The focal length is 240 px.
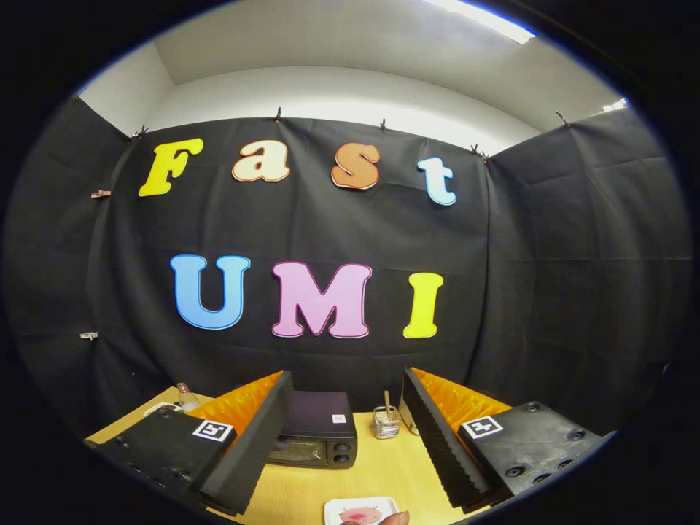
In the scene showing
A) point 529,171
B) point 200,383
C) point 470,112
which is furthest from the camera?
point 470,112

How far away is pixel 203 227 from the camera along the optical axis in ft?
2.600

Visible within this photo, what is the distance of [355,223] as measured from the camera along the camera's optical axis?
3.024 ft

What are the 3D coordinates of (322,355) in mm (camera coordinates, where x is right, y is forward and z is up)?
(-102, 817, -393)

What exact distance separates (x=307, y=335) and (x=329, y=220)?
0.497 m

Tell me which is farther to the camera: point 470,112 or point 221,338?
point 470,112

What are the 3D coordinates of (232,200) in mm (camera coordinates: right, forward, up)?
(-462, 832, 285)

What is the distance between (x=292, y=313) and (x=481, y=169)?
129.5 centimetres

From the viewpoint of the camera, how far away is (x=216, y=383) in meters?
0.711

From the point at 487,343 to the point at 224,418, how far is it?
116.0cm

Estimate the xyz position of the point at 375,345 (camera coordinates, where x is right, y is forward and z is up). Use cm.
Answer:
(9.7, 86.4, -36.3)

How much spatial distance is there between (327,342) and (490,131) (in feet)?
6.092

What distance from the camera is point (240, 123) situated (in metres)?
0.886

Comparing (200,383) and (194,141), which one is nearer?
(200,383)

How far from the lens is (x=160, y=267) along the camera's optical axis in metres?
0.730

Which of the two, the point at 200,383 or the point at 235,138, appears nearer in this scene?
the point at 200,383

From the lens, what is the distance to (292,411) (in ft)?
1.535

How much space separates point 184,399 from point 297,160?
3.604 ft

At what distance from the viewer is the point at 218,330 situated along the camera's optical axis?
75.1 centimetres

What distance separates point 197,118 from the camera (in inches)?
34.06

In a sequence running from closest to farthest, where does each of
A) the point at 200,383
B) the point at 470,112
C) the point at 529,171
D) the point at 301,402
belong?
the point at 301,402 → the point at 200,383 → the point at 529,171 → the point at 470,112

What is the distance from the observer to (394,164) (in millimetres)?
1008

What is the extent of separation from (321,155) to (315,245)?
465 mm
